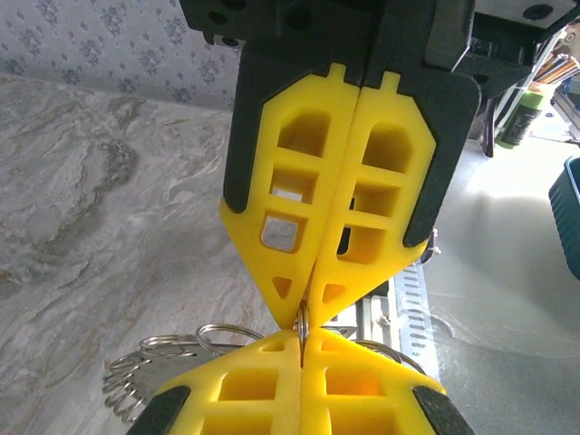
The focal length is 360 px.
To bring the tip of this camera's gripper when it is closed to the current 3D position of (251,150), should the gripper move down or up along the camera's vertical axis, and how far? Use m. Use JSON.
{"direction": "up", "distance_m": 0.050}

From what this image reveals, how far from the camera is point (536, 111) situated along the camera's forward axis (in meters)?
0.624

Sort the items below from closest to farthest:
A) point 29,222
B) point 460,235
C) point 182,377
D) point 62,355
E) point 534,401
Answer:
point 182,377
point 62,355
point 534,401
point 29,222
point 460,235

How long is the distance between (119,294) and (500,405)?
0.412 meters

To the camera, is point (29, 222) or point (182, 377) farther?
point (29, 222)

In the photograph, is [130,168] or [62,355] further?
[130,168]

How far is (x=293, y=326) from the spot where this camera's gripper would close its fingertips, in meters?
0.007

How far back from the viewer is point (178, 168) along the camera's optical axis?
0.530 meters

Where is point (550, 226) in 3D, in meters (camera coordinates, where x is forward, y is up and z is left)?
(0.545, -0.012, -0.397)

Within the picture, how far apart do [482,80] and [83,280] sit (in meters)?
0.417

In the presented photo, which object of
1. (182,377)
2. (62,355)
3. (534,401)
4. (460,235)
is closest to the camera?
(182,377)

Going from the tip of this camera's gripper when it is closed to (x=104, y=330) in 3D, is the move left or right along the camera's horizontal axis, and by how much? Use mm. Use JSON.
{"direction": "left", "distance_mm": 192}

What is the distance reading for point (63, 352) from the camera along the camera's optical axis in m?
0.334

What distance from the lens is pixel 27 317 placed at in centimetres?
35.2

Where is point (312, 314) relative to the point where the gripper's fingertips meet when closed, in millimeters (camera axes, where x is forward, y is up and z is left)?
(0, 10, -3)

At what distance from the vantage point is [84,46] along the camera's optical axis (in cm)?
67.4

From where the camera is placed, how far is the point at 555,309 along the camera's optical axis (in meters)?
0.439

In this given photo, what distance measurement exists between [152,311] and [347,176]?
350 millimetres

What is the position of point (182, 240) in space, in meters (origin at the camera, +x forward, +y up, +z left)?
(0.441, -0.028, 0.139)

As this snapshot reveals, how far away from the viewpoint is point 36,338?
1.116ft

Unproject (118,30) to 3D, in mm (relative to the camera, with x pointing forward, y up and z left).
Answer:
(646, 345, 324)

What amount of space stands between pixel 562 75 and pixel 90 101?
830 millimetres

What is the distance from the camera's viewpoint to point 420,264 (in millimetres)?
464

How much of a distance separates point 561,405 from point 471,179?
35.4 centimetres

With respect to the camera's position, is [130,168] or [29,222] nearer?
[29,222]

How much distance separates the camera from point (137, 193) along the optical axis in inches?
19.09

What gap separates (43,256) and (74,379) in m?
0.158
